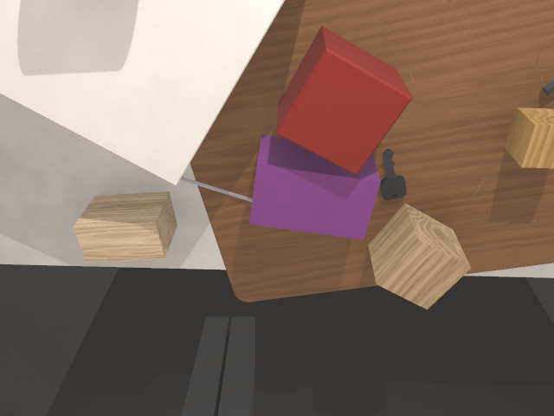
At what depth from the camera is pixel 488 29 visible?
316mm

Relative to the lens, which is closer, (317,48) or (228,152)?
(317,48)

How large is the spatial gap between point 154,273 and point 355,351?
421 millimetres

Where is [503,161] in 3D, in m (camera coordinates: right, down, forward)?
(0.174, -0.036, 0.367)

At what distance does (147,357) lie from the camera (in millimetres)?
772

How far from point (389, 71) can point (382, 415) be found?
54.3 centimetres

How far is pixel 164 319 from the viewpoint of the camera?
0.843m

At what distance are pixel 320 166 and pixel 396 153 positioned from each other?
2.86 inches

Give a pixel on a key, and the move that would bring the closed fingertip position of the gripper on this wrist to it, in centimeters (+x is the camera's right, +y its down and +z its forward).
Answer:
(391, 179), offset (10.2, -5.7, 24.8)

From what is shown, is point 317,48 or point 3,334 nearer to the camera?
point 317,48

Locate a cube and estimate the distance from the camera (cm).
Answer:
(341, 101), 28.4 cm

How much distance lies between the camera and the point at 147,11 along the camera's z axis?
25.1cm

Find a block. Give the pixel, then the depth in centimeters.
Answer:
(311, 191), 33.1 centimeters

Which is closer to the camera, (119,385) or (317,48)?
(317,48)

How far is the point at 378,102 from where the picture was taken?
0.283 m

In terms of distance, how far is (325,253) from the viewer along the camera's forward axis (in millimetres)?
421

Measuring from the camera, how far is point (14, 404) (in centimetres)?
161.5

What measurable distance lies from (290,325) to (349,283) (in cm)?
41.6

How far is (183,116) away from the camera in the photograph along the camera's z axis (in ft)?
0.923

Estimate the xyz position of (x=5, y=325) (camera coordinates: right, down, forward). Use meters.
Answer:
(-0.803, 0.347, 1.409)
